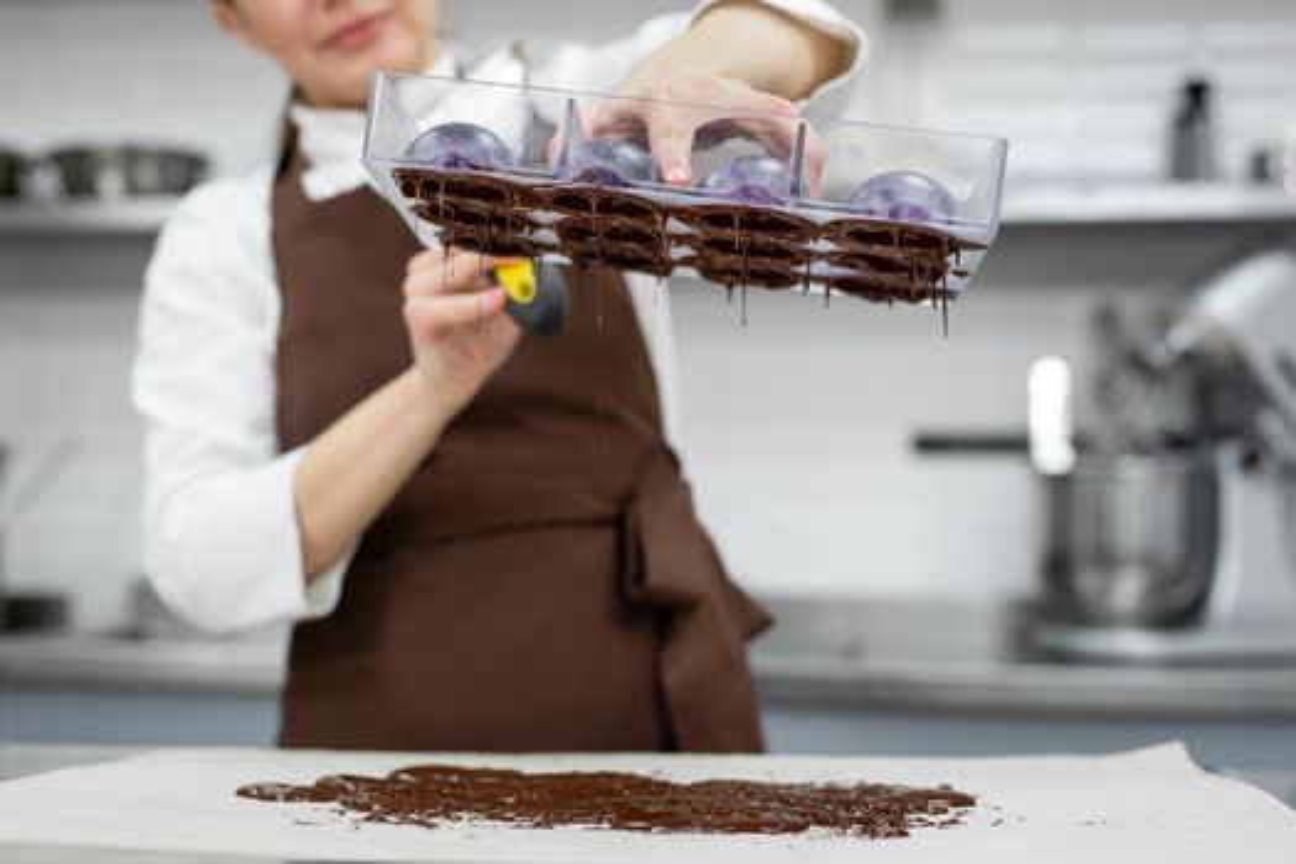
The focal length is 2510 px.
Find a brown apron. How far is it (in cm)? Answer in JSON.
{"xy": [504, 529], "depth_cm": 146.5}
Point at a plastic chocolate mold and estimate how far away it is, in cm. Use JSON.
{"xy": [702, 223], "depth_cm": 113.6}
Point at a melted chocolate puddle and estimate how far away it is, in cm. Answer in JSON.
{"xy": [623, 801], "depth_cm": 120.2}
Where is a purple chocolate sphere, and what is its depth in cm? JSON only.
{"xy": [460, 149], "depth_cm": 111.5}
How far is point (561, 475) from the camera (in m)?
1.472
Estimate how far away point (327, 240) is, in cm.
150.8
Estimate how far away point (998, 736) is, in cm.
196.9
